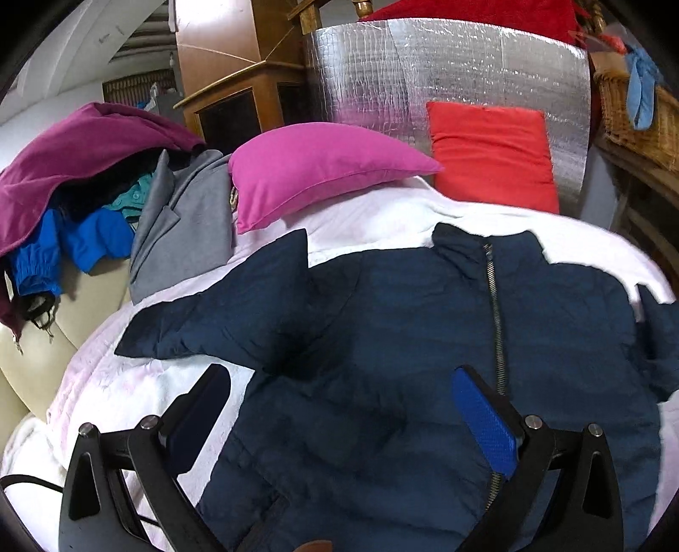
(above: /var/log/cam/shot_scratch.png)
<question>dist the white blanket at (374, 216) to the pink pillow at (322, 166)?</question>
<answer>About 5.6 in apart.</answer>
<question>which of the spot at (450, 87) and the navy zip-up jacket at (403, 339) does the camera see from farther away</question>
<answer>The spot at (450, 87) sits farther back.</answer>
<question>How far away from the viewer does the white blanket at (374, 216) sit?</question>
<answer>I'd say 19.1 in.</answer>
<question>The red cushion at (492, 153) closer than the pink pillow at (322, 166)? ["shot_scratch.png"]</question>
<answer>No</answer>
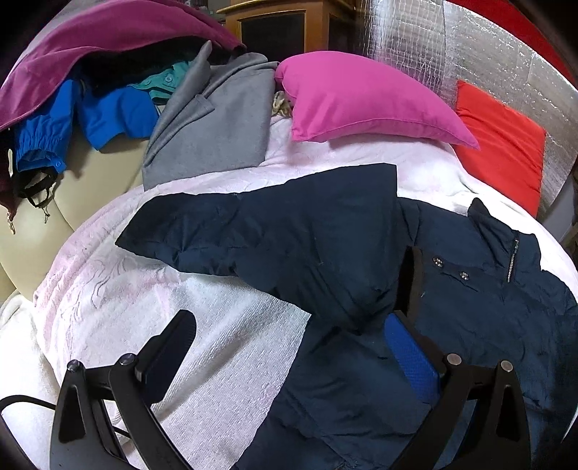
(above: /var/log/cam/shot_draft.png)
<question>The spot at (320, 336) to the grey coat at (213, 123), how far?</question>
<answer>About 17.1 in, straight-line.</answer>
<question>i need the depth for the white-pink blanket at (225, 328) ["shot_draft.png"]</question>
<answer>The white-pink blanket at (225, 328) sits about 7.7 in away.</answer>
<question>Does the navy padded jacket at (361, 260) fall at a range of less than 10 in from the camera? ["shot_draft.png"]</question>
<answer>Yes</answer>
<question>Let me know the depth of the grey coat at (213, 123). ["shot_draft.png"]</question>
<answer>The grey coat at (213, 123) sits about 15.3 in away.</answer>
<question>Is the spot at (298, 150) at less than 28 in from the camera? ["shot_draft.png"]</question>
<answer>Yes</answer>
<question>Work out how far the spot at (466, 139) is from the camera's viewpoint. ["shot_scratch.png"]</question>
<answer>23.6 in or so.</answer>
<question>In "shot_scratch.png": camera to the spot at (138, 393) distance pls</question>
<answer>10.2 in or so.</answer>
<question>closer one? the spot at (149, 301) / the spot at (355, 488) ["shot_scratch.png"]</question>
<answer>Going with the spot at (355, 488).</answer>
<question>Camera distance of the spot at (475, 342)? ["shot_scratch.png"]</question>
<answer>I'd say 9.6 in.</answer>
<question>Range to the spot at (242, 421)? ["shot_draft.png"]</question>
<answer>Depth: 5.6 in.</answer>
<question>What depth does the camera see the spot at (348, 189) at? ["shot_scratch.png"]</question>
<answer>Roughly 18.1 in from the viewpoint.</answer>
